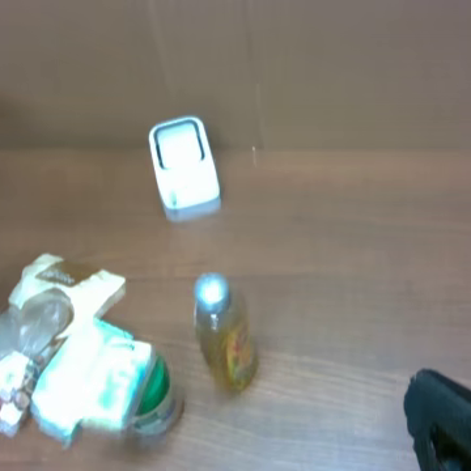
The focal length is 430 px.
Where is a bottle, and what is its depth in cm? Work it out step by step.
Pixel: (221, 319)
Edge pixels: (198, 338), (248, 326)
Size in pixels = sqrt((248 - 198)^2 + (338 - 326)^2) = 51 px
Physical size ≈ 4.7 cm
Distance = focal length * physical size / size in pixels = 430 * 4.7 / 51 = 39.6 cm
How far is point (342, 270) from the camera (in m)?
0.54
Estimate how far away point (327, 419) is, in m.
0.42
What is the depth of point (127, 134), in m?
0.80
